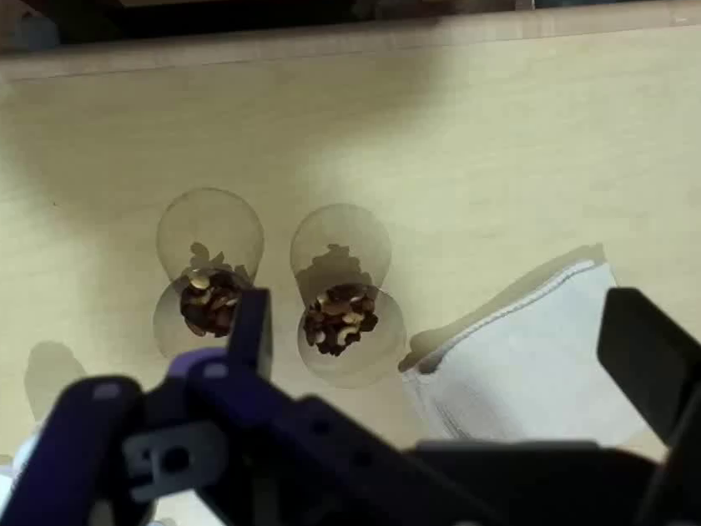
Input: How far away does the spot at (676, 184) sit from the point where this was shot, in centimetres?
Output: 58.5 centimetres
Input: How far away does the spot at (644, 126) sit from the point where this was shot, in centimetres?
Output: 56.9 centimetres
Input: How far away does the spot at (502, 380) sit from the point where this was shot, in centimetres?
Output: 58.6 centimetres
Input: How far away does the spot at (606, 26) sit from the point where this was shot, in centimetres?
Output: 54.6 centimetres
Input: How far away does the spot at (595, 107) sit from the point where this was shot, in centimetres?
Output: 55.8 centimetres
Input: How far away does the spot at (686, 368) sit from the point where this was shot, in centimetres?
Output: 12.9 centimetres
